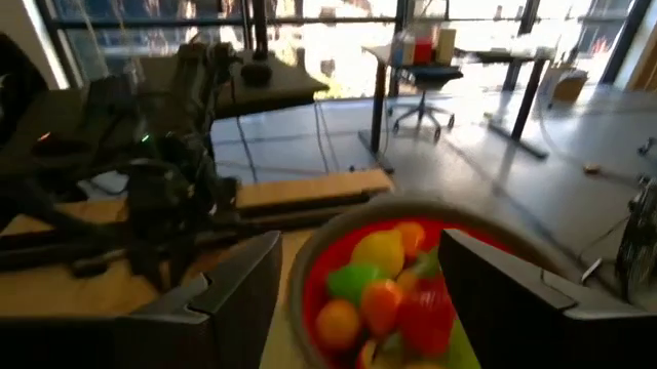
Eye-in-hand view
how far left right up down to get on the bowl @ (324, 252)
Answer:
Left by 1.9 centimetres and down by 9.0 centimetres.
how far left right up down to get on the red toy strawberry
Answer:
Right by 3.8 centimetres and down by 7.1 centimetres.
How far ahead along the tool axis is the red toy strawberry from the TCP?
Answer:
4.6 centimetres.
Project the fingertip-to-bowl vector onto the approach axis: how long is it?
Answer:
13.6 centimetres.
